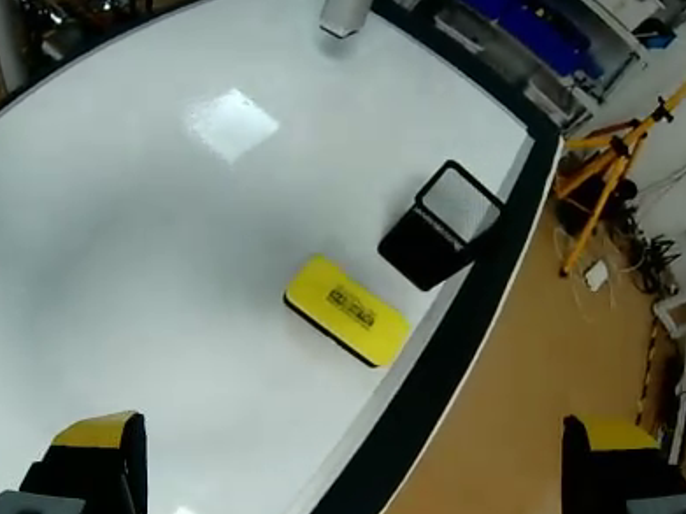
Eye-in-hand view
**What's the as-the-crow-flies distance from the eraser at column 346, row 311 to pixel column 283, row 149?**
198mm

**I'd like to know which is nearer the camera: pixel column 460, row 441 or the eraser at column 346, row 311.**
the eraser at column 346, row 311

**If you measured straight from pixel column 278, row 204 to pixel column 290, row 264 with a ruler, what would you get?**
66mm

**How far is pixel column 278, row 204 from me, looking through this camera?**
368mm

